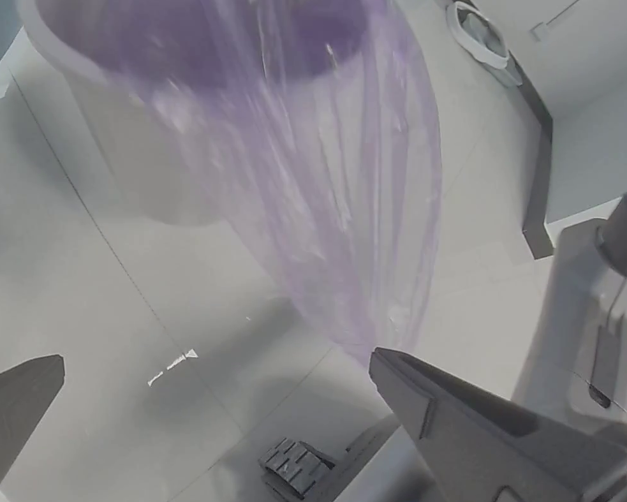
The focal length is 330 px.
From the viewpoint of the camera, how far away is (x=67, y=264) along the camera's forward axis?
383mm

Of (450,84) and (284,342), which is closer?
(284,342)

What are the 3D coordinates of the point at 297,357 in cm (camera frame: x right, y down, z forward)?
(-2.2, 18.3, 57.3)

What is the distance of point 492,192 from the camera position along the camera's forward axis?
1.135m

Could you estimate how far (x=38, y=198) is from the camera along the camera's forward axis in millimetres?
368

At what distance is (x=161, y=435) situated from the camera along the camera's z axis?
16.46 inches

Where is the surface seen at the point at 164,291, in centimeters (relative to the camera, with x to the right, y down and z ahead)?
(-21.8, 6.7, 46.3)

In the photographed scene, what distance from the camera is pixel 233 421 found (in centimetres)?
48.6

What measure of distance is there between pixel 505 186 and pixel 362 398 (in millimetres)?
994

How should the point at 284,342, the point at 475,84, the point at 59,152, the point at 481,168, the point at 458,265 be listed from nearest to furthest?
1. the point at 59,152
2. the point at 284,342
3. the point at 458,265
4. the point at 481,168
5. the point at 475,84

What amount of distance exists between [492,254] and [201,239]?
2.952 feet

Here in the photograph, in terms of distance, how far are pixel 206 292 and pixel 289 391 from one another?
219 millimetres

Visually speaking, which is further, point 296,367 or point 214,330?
point 296,367

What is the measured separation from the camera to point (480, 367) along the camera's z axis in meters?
0.878

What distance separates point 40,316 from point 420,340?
74.1 centimetres

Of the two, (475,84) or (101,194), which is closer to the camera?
(101,194)

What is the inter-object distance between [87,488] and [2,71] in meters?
0.693

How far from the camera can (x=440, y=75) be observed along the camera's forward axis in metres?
1.184

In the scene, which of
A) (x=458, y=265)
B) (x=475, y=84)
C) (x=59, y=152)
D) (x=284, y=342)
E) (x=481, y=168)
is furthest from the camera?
(x=475, y=84)

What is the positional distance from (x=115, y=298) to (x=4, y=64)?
1.548 ft

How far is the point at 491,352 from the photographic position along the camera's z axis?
919 millimetres

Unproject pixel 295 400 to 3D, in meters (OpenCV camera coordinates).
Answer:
(-0.021, 0.253, 0.553)

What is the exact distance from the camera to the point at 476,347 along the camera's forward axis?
0.881 metres
